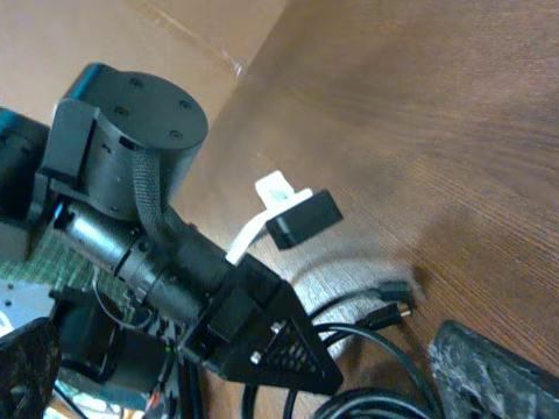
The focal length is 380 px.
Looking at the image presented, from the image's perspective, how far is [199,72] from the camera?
84.3 centimetres

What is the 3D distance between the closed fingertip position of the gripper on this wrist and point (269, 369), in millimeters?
133

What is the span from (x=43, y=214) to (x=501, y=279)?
246 millimetres

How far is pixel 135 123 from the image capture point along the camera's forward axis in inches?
6.45

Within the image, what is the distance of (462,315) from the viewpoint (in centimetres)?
21.9

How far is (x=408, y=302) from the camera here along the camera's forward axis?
251mm

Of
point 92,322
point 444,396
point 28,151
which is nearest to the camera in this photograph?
point 444,396

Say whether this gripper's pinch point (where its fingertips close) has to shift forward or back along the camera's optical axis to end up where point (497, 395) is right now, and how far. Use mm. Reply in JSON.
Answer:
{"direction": "back", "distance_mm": 19}

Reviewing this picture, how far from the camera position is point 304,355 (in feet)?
0.739

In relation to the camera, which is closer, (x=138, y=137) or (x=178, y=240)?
(x=138, y=137)

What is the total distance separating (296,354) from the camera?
223 mm

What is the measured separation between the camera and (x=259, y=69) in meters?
0.790

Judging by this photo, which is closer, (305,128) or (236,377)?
(236,377)

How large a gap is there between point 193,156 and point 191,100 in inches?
1.38

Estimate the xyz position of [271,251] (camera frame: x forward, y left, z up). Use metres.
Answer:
(0.411, 0.009, -0.046)

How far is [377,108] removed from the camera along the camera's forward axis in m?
0.378

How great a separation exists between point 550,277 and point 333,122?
0.928 feet

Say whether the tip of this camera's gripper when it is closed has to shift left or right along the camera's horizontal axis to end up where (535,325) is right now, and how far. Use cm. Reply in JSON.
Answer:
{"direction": "right", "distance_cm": 13.0}

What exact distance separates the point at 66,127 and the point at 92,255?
0.260ft

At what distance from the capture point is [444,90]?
31.5 centimetres

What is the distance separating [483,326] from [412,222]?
88 millimetres

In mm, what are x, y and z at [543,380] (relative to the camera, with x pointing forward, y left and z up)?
(68, -45, -29)

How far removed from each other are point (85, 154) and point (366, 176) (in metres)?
0.241

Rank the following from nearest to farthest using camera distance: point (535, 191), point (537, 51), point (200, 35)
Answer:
point (535, 191) → point (537, 51) → point (200, 35)

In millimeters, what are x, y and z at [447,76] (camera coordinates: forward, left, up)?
(319, -136, 109)

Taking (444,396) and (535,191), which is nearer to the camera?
(444,396)

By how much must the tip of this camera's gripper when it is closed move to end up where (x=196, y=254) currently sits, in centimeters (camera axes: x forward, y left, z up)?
(11.0, 3.7, 1.0)
